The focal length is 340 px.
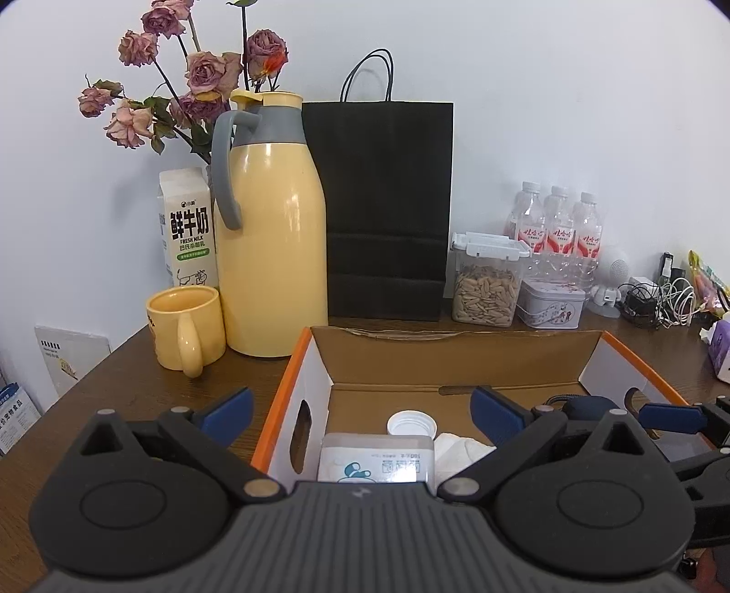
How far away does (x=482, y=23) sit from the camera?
433 mm

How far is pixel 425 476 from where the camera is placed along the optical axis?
15.9 centimetres

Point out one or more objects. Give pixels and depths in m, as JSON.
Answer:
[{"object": "cotton-bud tub", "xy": [377, 463], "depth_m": 0.163}]

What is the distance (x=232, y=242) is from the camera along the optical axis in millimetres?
350

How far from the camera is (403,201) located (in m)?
0.464

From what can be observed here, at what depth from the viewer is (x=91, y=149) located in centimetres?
55.0

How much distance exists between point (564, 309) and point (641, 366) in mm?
247

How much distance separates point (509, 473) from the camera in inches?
2.47

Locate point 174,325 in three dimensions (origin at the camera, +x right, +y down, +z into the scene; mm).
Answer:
(-204, 23, 329)

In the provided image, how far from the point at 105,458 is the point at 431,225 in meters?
0.466

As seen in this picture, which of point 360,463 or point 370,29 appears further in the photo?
point 370,29

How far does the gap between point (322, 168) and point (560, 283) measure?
1.419 feet

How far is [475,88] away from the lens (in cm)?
48.7

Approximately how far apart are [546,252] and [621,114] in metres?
0.366

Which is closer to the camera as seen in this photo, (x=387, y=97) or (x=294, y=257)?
(x=294, y=257)

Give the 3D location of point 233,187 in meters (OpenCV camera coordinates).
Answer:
(-0.139, -0.125, 0.332)

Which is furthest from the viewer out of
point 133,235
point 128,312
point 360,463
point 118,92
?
point 128,312

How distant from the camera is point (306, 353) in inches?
11.23
